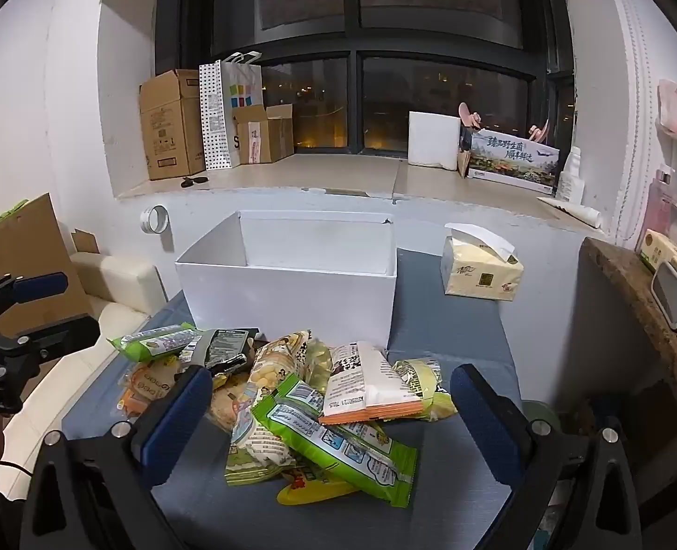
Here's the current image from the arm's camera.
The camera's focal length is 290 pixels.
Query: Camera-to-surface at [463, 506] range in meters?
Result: 0.184
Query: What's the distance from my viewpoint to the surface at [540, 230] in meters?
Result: 0.502
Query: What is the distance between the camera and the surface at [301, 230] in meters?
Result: 0.505
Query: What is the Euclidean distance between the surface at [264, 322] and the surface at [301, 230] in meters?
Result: 0.204
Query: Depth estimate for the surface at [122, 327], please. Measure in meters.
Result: 0.745
